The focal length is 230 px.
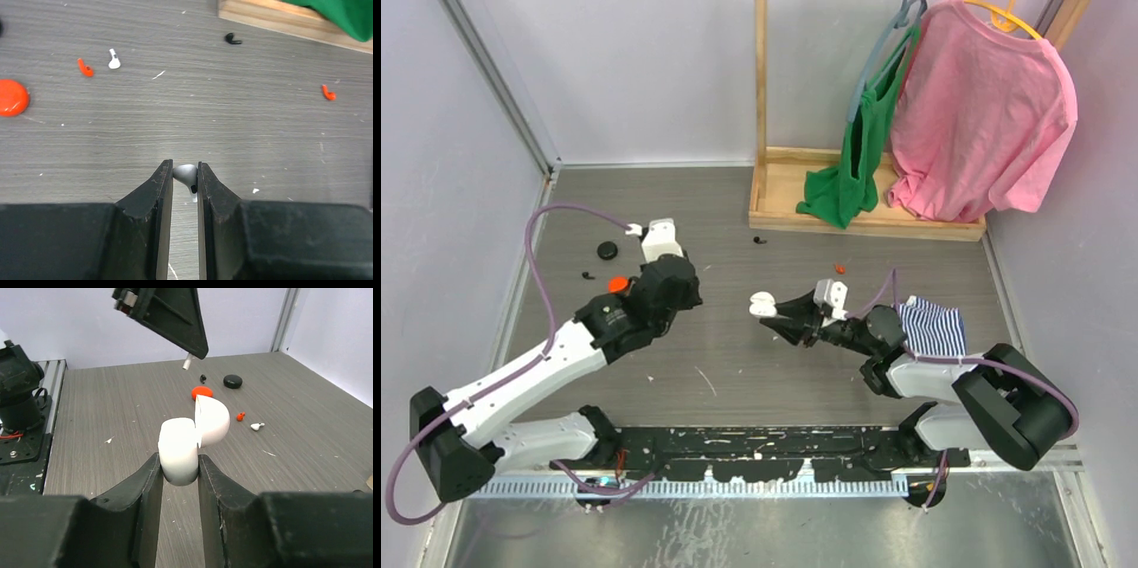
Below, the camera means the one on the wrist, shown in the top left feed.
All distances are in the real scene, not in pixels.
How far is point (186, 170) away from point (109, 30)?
1.000 ft

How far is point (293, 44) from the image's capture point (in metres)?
0.423

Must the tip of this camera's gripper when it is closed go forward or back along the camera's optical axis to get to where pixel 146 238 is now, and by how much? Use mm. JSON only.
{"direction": "back", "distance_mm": 98}

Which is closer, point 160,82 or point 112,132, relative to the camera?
point 112,132

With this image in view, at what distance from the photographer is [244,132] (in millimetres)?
377

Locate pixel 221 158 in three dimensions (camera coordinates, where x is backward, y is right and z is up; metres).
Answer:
(-0.362, 0.056, -0.028)

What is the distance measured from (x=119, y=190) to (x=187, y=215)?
0.348 feet

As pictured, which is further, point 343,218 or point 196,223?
point 196,223

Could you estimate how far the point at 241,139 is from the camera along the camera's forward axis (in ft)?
1.227

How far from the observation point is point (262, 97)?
0.394 metres

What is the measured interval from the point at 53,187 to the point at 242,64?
1.148 feet

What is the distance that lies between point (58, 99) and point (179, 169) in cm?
26.1

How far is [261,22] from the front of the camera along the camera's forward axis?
397 millimetres

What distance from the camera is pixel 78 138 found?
320mm

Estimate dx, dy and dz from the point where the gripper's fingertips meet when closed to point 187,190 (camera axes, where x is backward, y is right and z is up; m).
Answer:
(-0.194, 0.003, -0.057)

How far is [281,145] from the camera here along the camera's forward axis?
1.275 feet

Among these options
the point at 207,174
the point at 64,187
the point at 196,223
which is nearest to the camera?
the point at 207,174

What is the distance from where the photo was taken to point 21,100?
296 millimetres

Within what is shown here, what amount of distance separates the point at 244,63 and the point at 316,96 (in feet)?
0.494

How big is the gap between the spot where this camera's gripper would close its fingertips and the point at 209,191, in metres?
0.057

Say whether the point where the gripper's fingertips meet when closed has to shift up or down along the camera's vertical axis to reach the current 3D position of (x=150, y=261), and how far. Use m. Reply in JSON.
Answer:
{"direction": "down", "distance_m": 0.018}

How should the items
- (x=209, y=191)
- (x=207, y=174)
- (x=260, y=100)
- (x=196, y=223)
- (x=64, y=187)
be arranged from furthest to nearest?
(x=260, y=100) > (x=196, y=223) > (x=64, y=187) > (x=207, y=174) > (x=209, y=191)

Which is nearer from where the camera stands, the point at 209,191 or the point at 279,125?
the point at 209,191

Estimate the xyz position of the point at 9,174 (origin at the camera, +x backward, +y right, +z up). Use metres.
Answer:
(-0.296, -0.232, -0.044)

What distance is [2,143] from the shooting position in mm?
299

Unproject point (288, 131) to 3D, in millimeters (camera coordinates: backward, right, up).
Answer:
(-396, 178, 16)

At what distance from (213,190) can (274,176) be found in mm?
315
